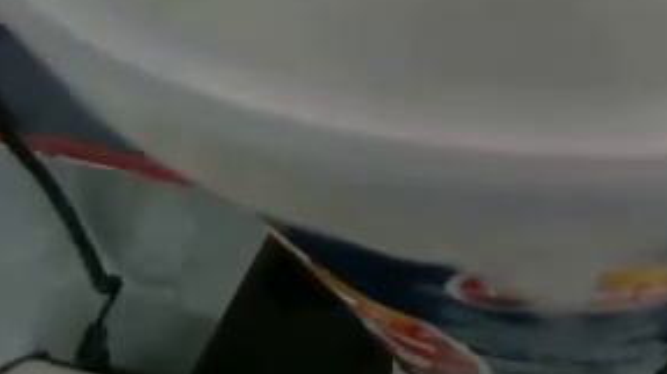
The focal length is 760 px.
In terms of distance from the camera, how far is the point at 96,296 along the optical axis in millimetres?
1146

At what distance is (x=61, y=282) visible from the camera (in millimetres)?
1164

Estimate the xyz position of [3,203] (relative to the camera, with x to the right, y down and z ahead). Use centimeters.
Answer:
(-45.3, 1.8, 118.9)

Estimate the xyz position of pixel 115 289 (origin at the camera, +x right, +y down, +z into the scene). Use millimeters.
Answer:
(-291, 137, 1150)

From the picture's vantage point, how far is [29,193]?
1.188m

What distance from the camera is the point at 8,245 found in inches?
46.38

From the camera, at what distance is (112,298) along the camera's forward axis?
114.9 cm

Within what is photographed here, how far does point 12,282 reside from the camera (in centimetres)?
117.5

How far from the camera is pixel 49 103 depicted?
112.7 centimetres

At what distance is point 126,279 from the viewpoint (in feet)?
3.767

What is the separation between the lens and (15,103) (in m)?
1.146
